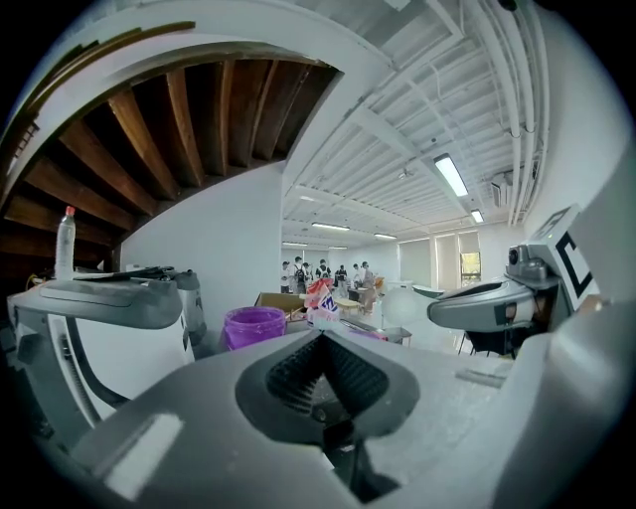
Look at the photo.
**Question:** How long would a straight line from point (326, 151) to point (328, 299) be?
[A] 1.50 m
[B] 2.20 m
**Answer:** A

**Question:** Give the depth of point (328, 299) relative to the camera.
[A] 0.33 m
[B] 0.64 m
**Answer:** B

**Question:** Along the viewing direction, how far away is point (389, 234)?
[A] 10.16 m
[B] 5.11 m
**Answer:** B

**Question:** In the actual world, point (237, 298) is how far from point (389, 234)?
[A] 5.17 m
[B] 9.43 m
[C] 2.84 m
**Answer:** A

**Question:** I'd like the distance from the camera to point (406, 209).
[A] 24.46 m
[B] 3.37 m
[C] 6.53 m
[D] 12.64 m
**Answer:** B

**Question:** I need to know: is point (326, 151) over 2 m from the camera?
[A] Yes
[B] No
**Answer:** B

**Question:** Find the distance between point (430, 265) and the camera.
[A] 4.73 m
[B] 2.39 m
[C] 3.36 m
**Answer:** A

**Question:** Could you figure out which of point (239, 342) and point (237, 298) is farther away?
[A] point (237, 298)
[B] point (239, 342)
**Answer:** A

